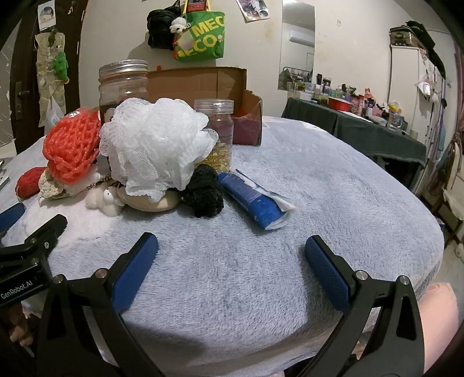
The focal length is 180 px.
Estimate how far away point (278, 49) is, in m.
1.038
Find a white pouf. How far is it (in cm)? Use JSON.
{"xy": [154, 145], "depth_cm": 9.9}
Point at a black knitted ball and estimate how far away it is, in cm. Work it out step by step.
Pixel: (204, 192)
Opposite edges: (182, 197), (219, 187)
Apparent size = √((219 − 182)² + (197 − 187)²) = 38 px
Actual size ≈ 2.8 cm
Distance = focal length × actual size / apparent size = 180 × 2.8 / 38 = 13.3 cm
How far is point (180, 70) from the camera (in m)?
0.407
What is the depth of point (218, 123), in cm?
16.2
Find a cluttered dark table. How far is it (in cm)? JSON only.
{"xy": [362, 124], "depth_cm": 70.2}
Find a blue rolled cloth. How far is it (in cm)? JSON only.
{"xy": [255, 200], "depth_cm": 12.7}
